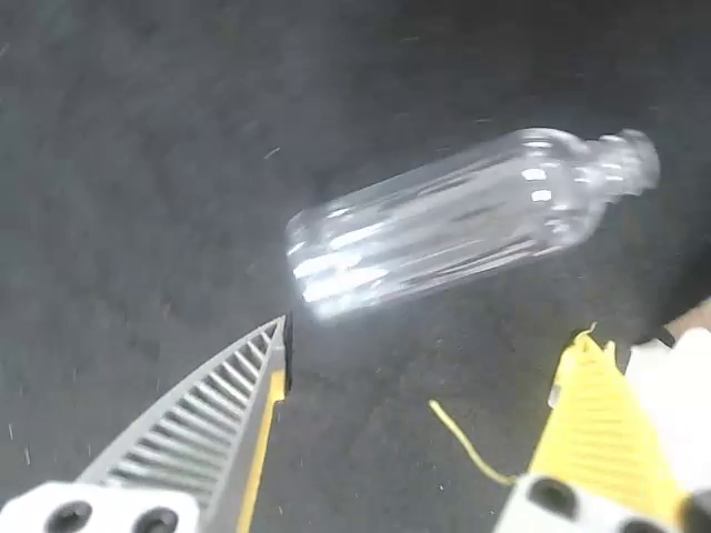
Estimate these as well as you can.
Point (21, 382) is how far from the camera? 256 millimeters.
Tell me the distance from the camera to point (382, 152). 185 millimeters.
Say which is more distant from the camera: point (474, 329) or point (392, 515). Point (392, 515).
what depth is point (51, 273) at 228 millimeters.
Estimate, in the real 3D scene, the distance from point (364, 393) to point (392, 515). 73 millimeters.
I want to know how far point (364, 393) is from the camera. 225 millimeters.
